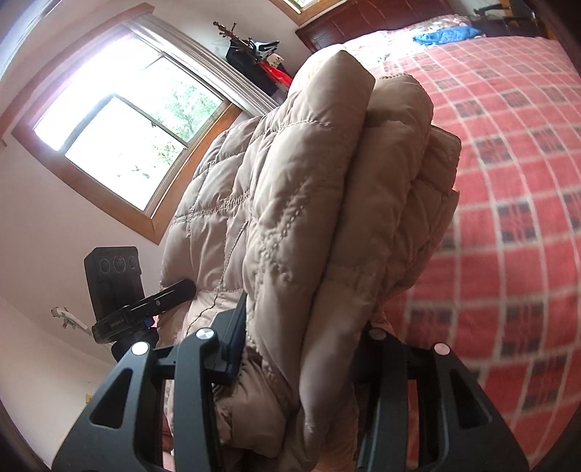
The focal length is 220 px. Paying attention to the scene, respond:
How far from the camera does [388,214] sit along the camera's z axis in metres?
0.07

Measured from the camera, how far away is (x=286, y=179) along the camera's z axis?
0.08 metres

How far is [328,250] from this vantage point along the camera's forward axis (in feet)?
0.24

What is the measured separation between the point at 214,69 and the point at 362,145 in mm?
2264

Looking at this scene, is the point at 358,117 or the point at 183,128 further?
the point at 183,128

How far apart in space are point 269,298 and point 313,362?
0.03 metres

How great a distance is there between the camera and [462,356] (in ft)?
0.36

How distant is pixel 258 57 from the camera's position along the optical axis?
1.69 metres

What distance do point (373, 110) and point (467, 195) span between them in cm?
15.6

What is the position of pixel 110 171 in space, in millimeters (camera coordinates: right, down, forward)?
(-1377, -514, 1226)

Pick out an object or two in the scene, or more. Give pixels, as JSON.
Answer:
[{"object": "bed", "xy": [516, 218]}, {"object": "window", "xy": [120, 123]}]

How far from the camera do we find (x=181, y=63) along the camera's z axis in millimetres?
1461

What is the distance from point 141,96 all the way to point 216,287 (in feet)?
7.12

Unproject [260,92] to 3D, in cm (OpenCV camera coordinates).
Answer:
(-30.9, -146.1, 187.2)

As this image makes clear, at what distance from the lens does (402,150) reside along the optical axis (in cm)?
7.0

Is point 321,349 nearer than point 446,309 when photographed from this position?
Yes

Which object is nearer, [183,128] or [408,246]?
[408,246]

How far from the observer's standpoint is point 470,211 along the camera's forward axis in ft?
0.51
